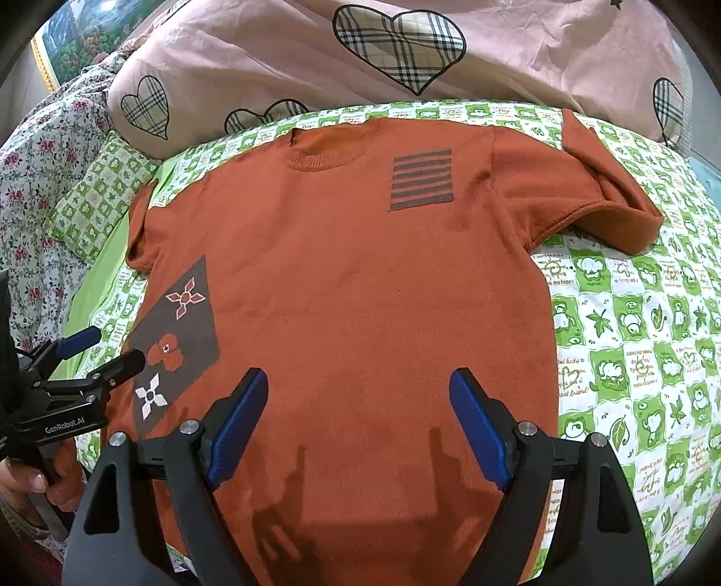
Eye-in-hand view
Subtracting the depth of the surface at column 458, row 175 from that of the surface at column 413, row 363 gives -0.060 m.
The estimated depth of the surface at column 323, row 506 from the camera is 0.139 m.
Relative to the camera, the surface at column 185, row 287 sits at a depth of 0.277 m.
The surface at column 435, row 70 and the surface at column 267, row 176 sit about 0.289 m from each other.
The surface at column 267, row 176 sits 0.326 m from the camera.
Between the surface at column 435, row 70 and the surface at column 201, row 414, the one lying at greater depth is the surface at column 435, row 70.
